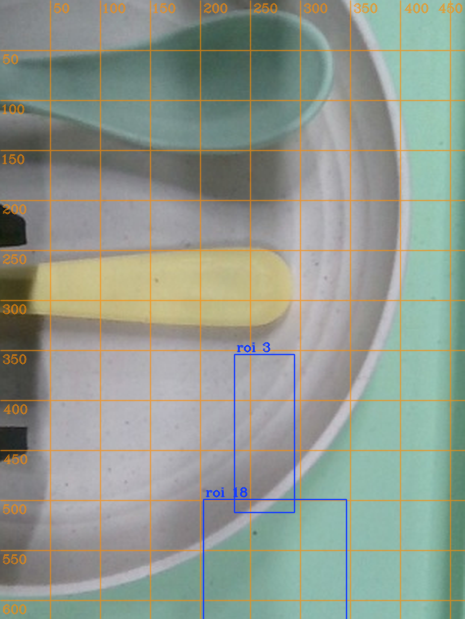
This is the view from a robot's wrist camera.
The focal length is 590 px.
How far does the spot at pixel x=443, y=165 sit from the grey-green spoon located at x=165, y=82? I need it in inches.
3.2 inches
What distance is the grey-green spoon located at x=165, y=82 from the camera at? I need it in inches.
6.5 inches
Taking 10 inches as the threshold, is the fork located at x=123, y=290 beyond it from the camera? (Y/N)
N
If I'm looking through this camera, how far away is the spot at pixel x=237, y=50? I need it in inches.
6.4 inches
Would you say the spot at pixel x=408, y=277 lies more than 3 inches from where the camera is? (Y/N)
Y
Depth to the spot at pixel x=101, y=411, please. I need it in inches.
6.6 inches
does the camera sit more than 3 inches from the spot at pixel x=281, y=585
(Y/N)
Y
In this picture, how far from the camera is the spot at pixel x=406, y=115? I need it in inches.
6.8 inches
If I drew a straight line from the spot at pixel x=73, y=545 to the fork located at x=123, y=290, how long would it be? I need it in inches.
2.9 inches
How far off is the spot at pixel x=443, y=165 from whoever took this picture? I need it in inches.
6.8 inches
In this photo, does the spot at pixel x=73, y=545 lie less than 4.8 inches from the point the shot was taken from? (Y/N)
N
